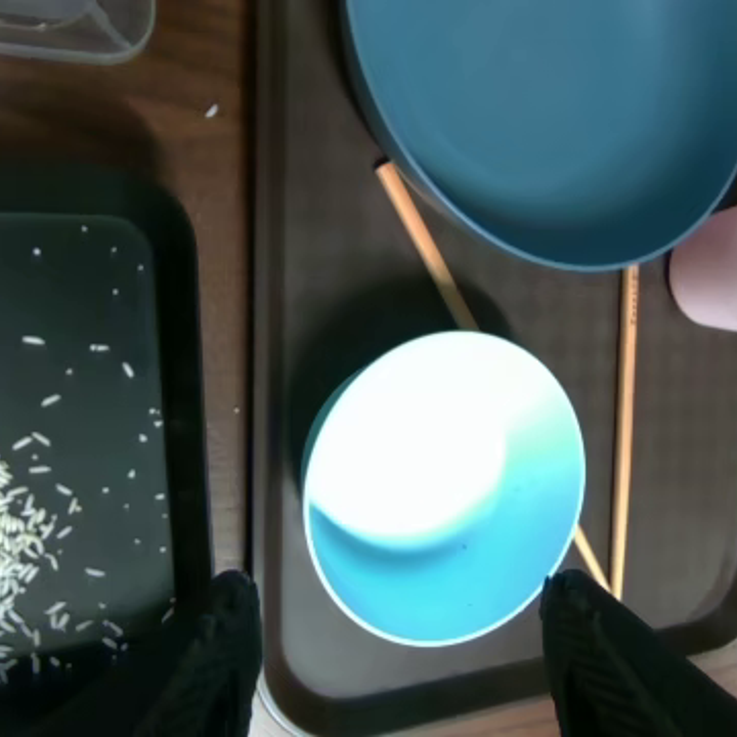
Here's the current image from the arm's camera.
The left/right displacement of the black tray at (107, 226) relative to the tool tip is 0.104 metres left.
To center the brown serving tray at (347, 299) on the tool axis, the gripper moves 0.020 metres left and 0.025 metres down.
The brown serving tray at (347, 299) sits 0.196 metres from the gripper's fingertips.
